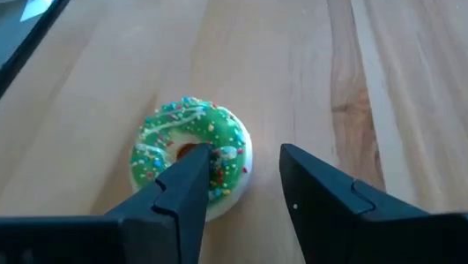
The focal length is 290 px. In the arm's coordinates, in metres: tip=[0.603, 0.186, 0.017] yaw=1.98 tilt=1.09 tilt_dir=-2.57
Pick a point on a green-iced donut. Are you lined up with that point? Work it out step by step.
Green-iced donut: at (226, 132)
Going straight down, the gripper lands at: (248, 155)
Error right in the image ~ -0.007 m
Error up in the image ~ 0.007 m
Image right, in the arm's axes = (cos(yaw), sin(yaw)) = (cos(1.98), sin(1.98)) = (-0.398, 0.917)
Image up, in the arm's axes = (-sin(yaw), cos(yaw)) = (-0.917, -0.398)
Move = error right * image right + error up * image up = -0.007 * (-0.398, 0.917) + 0.007 * (-0.917, -0.398) = (-0.004, -0.009) m
New position = tip + move = (0.603, 0.186) + (-0.004, -0.009) = (0.599, 0.177) m
Distance to move = sqrt((-0.004)**2 + (-0.009)**2) = 0.010 m
Lined up (within 0.02 m)? 0.010 < 0.02, so yes
